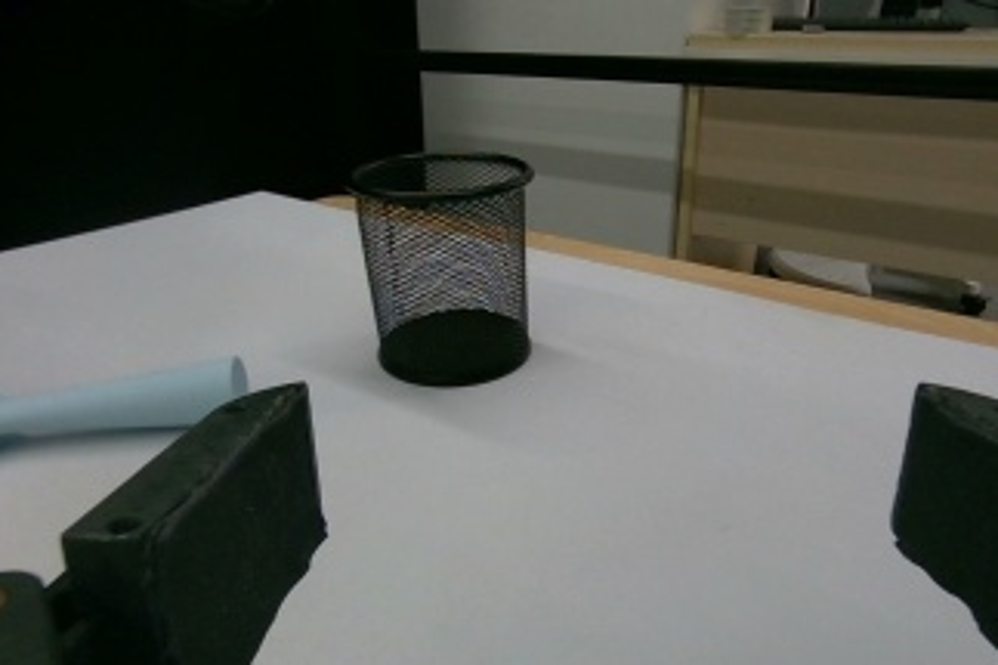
i need the depth for the brush handle
(in inches) -> approximately 11.4 in
The cup: how wide? (in inches) -> approximately 3.0 in
Measure how far the cup seen at (446, 267) and the brush handle seen at (94, 406) are from each other. (in inches) -> approximately 6.5 in
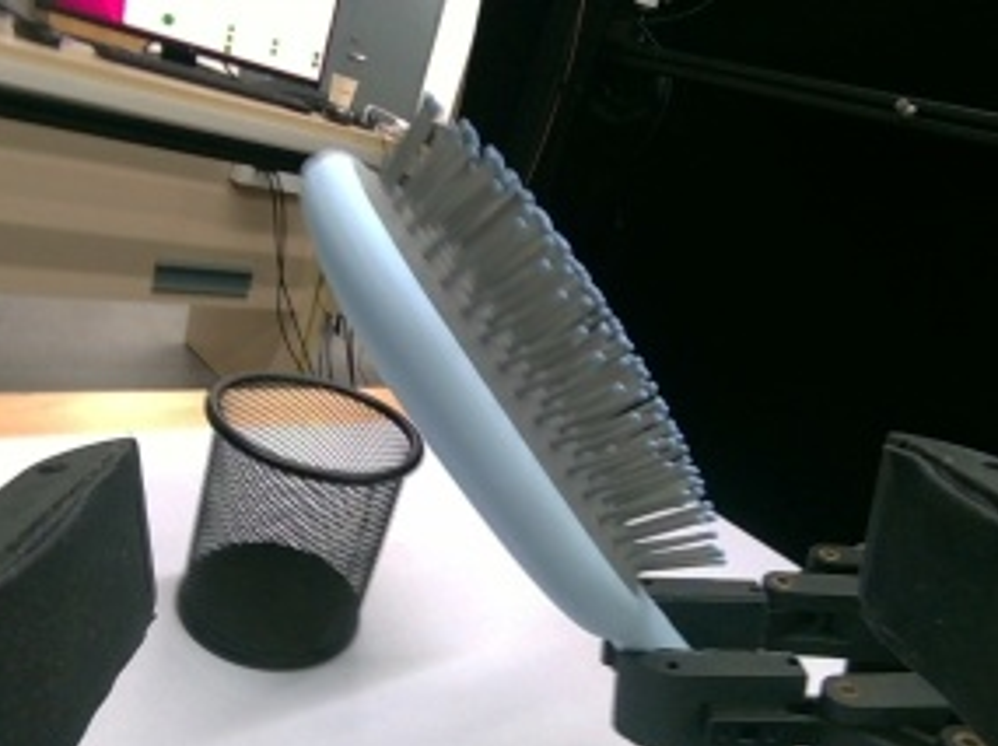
i need the depth for the brush
(in inches) -> approximately 5.8 in
Measure how far the cup seen at (295, 527) and the brush seen at (506, 401) are from each other. (in inches) -> approximately 6.3 in
